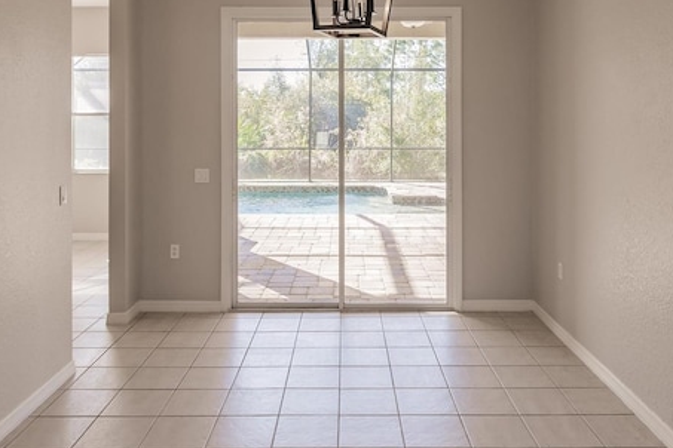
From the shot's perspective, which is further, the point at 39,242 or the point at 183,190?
the point at 183,190

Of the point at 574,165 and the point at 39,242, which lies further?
the point at 574,165

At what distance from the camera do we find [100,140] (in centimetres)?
797

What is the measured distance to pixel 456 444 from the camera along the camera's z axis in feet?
8.56

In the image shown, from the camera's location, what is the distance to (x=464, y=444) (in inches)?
103

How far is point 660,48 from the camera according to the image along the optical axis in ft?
8.58

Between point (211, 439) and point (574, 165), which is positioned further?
point (574, 165)

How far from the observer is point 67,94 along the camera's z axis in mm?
3292

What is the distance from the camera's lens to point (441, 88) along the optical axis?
15.0 feet

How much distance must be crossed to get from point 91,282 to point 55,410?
2.95m

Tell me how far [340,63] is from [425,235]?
1.43 meters

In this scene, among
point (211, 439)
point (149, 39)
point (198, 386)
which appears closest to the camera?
point (211, 439)

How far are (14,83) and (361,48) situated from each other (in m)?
2.52

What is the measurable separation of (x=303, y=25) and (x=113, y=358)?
2.59m

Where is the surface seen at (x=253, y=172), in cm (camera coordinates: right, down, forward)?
(-62, -38, 465)

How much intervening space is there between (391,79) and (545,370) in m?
2.32

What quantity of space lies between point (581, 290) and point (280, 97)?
248 centimetres

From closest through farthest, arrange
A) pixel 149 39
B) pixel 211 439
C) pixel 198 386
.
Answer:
pixel 211 439, pixel 198 386, pixel 149 39

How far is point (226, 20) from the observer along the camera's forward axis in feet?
14.6

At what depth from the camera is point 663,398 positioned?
8.76ft

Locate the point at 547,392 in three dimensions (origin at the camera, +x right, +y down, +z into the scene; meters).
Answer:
(1.05, 0.84, 3.16)

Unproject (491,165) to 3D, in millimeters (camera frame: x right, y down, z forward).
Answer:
(1126, -429, 4520)

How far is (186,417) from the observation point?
2899 mm
